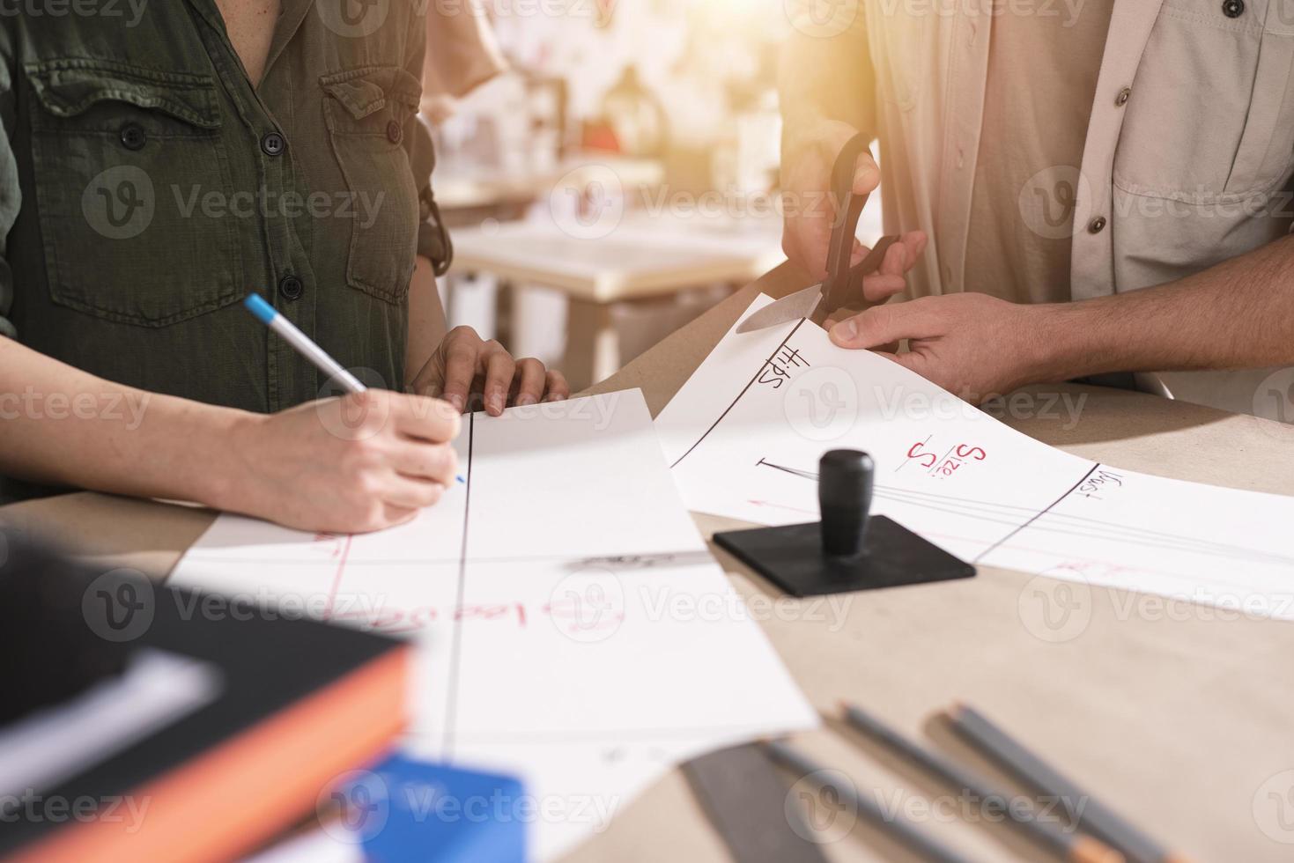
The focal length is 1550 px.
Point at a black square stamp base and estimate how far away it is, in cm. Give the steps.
Position in the image: (841, 572)
Edge pixels: (714, 538), (973, 567)
Size in the image = √((973 - 714)² + (567 - 538)²) = 261 px
Physical size ≈ 12.6 cm
Depth = focal length × physical size / size in the image = 1550 × 12.6 / 261 = 74.8 cm
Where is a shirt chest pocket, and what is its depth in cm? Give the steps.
Position in the image: (132, 192)
Edge pixels: (93, 60), (168, 324)
Size in the image = √((168 - 93)² + (324 - 60)²) = 274 px
Physical size ≈ 17.0 cm
Depth = focal length × physical size / size in the image = 1550 × 17.0 / 274 = 96.2 cm
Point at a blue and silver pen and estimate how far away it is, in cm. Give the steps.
Position in the image: (302, 343)
Edge pixels: (247, 298), (363, 391)
Size in the image = √((363 - 247)² + (391 - 298)²) = 149 px
Physical size ≈ 7.6 cm
Depth = focal length × physical size / size in the image = 1550 × 7.6 / 149 = 79.1 cm
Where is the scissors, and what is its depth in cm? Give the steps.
Position in the image: (838, 256)
Edge pixels: (803, 316), (866, 137)
Size in the image = √((866 - 803)² + (316 - 137)²) = 190 px
Physical size ≈ 12.4 cm
Depth = focal length × physical size / size in the image = 1550 × 12.4 / 190 = 101.2 cm
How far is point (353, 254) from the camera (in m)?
1.063
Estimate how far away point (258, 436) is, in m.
0.784
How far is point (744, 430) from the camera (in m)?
0.904
